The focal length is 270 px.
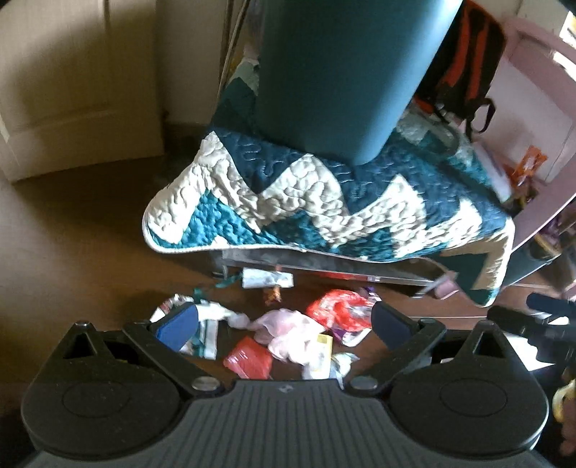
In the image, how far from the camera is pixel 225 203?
393mm

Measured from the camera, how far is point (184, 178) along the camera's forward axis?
340 mm

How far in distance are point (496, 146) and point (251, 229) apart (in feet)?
3.261

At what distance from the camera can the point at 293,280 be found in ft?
2.269

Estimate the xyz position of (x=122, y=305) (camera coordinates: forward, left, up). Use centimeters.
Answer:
(57.0, 40.5, -16.1)

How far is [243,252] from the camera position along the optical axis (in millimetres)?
575

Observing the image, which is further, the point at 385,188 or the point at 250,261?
the point at 250,261

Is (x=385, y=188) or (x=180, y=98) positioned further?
(x=180, y=98)

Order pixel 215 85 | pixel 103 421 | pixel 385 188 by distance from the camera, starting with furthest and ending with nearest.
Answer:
pixel 215 85, pixel 385 188, pixel 103 421

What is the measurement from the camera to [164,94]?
0.719 m

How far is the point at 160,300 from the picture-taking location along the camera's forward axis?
599 millimetres

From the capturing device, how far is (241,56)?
55.8 cm

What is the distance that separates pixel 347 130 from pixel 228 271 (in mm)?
467

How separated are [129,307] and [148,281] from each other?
0.087 meters

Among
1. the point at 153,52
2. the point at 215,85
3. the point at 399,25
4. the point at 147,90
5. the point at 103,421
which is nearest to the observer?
the point at 103,421

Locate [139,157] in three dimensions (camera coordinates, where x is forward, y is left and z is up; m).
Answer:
(0.807, 0.509, 0.289)

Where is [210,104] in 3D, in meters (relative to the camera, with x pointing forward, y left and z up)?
(0.771, 0.245, 0.440)

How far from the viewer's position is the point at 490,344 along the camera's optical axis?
71 mm

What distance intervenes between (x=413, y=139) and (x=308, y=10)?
0.357 metres

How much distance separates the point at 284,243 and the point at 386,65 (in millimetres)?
341

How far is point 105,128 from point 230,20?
50.6cm

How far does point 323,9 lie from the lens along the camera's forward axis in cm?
19.7

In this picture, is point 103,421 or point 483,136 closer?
point 103,421
